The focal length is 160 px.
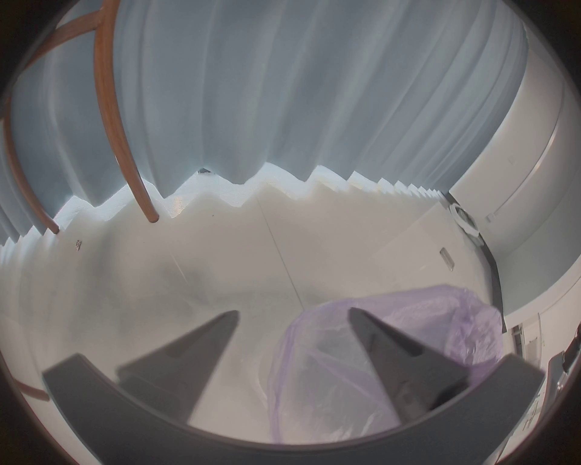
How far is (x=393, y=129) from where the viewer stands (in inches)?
16.52

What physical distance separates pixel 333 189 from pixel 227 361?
0.624 metres

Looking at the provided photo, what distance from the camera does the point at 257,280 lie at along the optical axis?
311 millimetres

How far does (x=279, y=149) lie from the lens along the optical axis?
38.7 cm

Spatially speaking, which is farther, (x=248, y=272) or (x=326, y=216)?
(x=326, y=216)

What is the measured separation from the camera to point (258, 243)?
35.7 centimetres

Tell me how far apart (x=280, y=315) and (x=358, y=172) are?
0.598m

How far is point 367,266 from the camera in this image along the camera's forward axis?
0.424m

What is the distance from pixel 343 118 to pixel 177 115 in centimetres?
39.8

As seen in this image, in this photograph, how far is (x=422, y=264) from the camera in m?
0.500

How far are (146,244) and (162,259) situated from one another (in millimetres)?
61

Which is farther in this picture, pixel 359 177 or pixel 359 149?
pixel 359 177

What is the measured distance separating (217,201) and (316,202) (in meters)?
0.317

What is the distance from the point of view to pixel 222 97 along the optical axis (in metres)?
0.249

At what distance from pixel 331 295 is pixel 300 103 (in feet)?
1.534

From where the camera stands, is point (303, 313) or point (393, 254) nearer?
point (303, 313)

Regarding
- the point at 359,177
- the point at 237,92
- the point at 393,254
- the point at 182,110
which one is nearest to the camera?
the point at 182,110

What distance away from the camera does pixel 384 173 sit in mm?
662

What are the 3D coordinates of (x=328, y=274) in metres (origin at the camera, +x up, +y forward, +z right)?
(-0.102, 0.380, 0.094)

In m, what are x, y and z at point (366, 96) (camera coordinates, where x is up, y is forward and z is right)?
(0.371, 0.314, 0.205)

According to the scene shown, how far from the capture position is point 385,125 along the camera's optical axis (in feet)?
1.399

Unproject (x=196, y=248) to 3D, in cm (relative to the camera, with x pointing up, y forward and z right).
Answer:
(-3.1, 30.3, -20.0)

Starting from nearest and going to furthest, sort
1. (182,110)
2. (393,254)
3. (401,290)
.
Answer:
(182,110), (401,290), (393,254)
